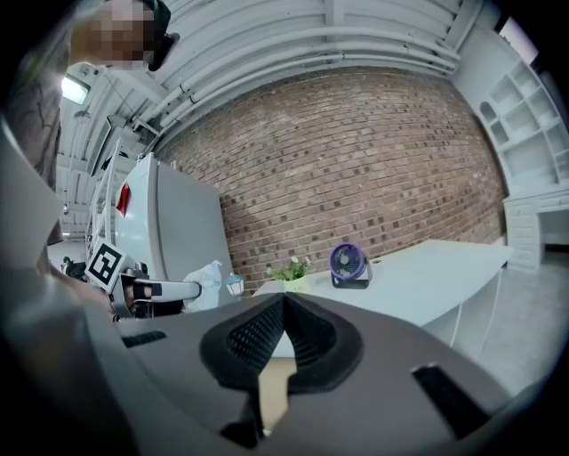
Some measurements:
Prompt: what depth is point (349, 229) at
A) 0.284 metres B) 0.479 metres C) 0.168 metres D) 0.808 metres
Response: D

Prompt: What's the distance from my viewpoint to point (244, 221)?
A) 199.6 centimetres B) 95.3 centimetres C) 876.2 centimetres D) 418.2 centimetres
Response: B

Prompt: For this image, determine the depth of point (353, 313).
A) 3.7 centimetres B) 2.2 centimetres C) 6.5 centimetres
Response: C

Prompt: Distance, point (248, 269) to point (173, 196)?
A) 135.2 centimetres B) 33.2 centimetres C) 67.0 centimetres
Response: C

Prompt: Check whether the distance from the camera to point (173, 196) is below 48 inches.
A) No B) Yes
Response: B

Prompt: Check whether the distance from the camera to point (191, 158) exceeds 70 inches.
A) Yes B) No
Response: B

